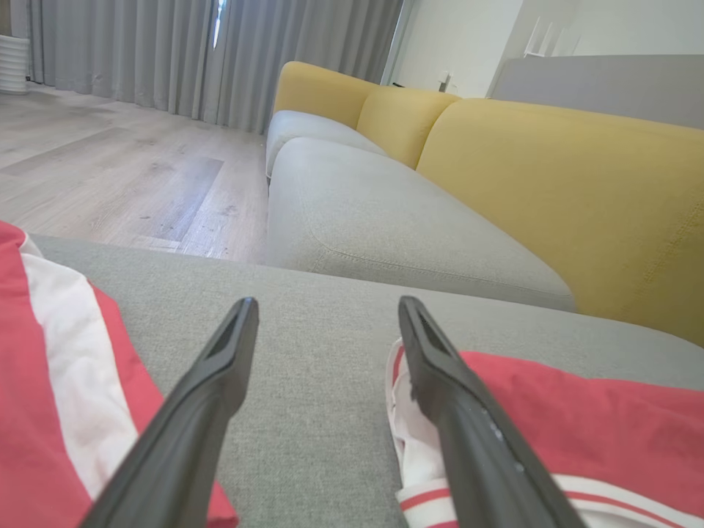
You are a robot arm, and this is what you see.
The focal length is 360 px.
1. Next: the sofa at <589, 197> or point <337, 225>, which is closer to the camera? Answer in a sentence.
Of the sofa at <589, 197> and point <337, 225>, nearest the camera position is point <337, 225>.
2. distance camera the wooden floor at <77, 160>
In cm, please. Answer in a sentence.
The wooden floor at <77, 160> appears at a camera distance of 148.1 cm.
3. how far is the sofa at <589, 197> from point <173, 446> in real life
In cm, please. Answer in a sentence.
The straight-line distance between point <173, 446> and the sofa at <589, 197> is 92.2 cm.
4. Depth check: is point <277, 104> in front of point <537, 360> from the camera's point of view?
no
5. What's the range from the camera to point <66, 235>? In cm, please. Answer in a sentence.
The estimated depth of point <66, 235> from the camera is 95.0 cm.
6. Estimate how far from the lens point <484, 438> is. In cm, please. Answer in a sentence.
Seen from the camera, point <484, 438> lies at a depth of 6.5 cm.
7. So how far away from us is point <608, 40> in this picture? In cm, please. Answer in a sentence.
Along the camera's viewing axis, point <608, 40> is 151.7 cm out.
